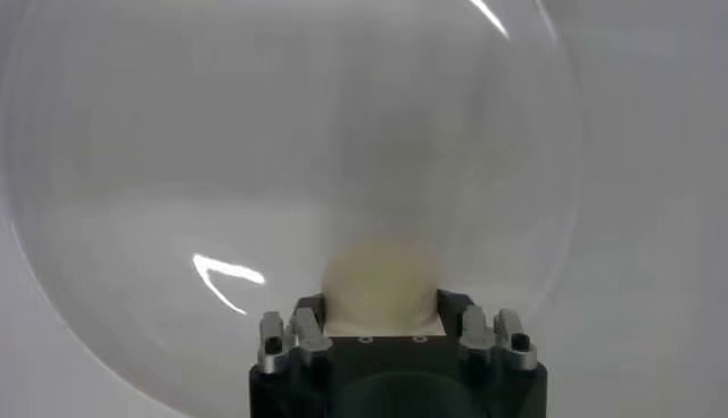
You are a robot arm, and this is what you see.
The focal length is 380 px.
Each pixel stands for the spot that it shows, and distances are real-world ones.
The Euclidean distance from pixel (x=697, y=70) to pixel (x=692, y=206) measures 93mm.
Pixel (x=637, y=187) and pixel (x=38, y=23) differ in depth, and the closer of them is pixel (x=38, y=23).
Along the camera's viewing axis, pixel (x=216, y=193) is 214mm out.
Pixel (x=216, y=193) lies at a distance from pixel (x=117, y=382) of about 133mm.
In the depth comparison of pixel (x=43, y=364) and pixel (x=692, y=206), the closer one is pixel (x=43, y=364).
